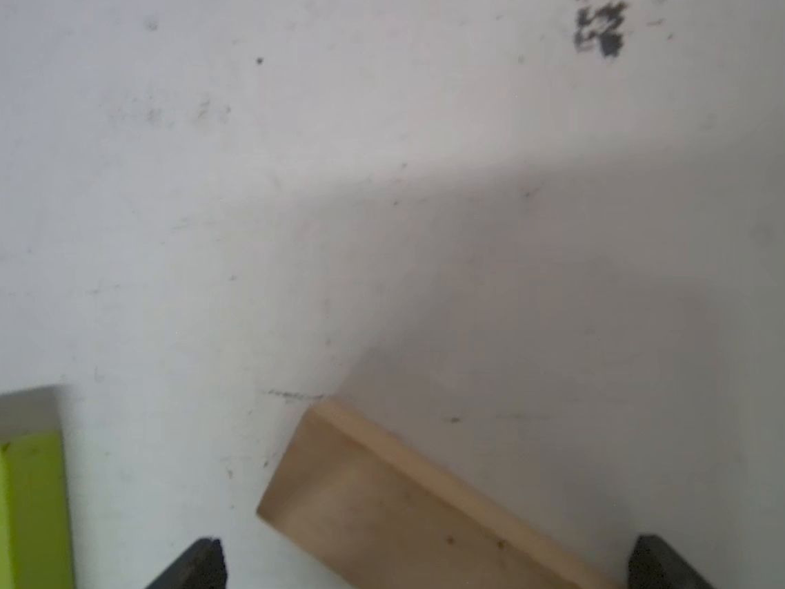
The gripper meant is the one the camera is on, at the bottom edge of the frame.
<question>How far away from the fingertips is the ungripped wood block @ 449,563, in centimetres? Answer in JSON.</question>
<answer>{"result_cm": 0.7}</answer>
